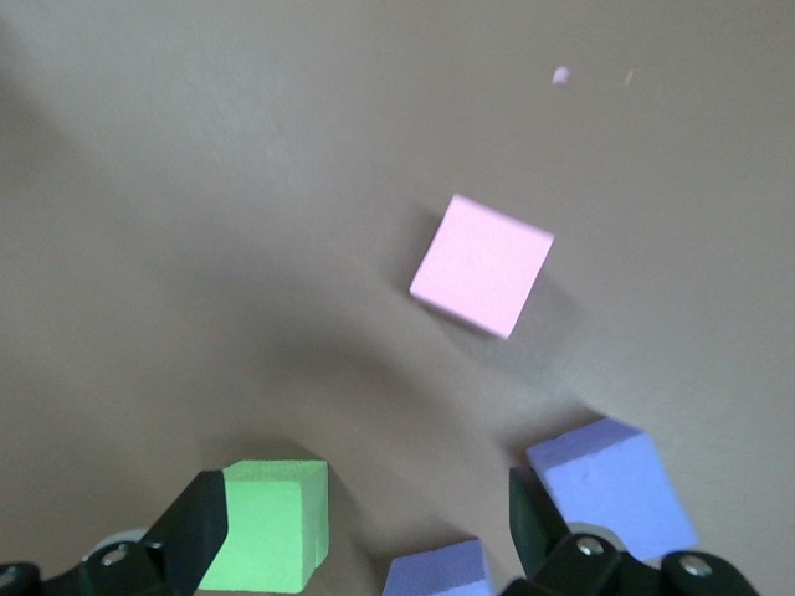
Lining my fingers up with the pale pink block located at (x=485, y=260) takes a sideways move of 5.8cm to the right.
The sideways correction needed to align the end effector with the green block located at (x=275, y=546) is 5.7cm to the left.
Along the gripper's pointing direction, the pale pink block located at (x=485, y=260) lies ahead of the fingertips by 10.7cm.
The side of the gripper that the purple block located at (x=454, y=570) is on is the right.
In the pointing direction, the distance still to close between the jaws and the purple block located at (x=454, y=570) is 9.3cm.
